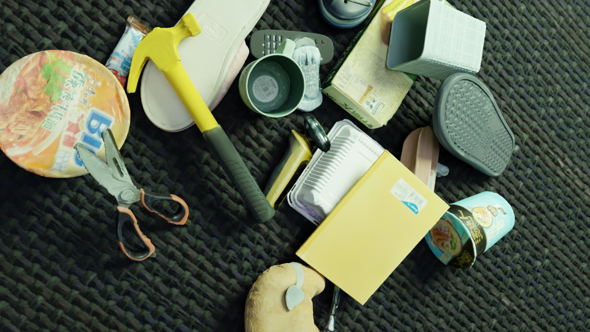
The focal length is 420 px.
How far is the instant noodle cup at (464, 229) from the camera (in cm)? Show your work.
Opposite edges: (437, 258), (503, 197)
Real size ~ 15.1 cm
Size in the image = sqrt((503 - 437)**2 + (258 - 197)**2) = 90 px
Distance from the camera = focal length * real size / size in the image = 420 * 15.1 / 90 = 70.5 cm
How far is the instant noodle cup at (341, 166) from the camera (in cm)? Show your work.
Opposite edges: (364, 132), (299, 213)
Real size ~ 16.5 cm
Size in the image = sqrt((364 - 299)**2 + (213 - 132)**2) = 104 px
Distance from the camera = focal length * real size / size in the image = 420 * 16.5 / 104 = 66.6 cm
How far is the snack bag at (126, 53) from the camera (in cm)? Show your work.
Opposite edges: (140, 22), (115, 76)
Real size ~ 8.5 cm
Size in the image = sqrt((140 - 115)**2 + (76 - 22)**2) = 60 px
Distance from the camera = focal length * real size / size in the image = 420 * 8.5 / 60 = 59.5 cm
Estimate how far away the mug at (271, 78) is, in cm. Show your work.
Opposite edges: (285, 39), (285, 116)
Real size ~ 11.1 cm
Size in the image = 116 - 39 = 77 px
Distance from the camera = focal length * real size / size in the image = 420 * 11.1 / 77 = 60.5 cm
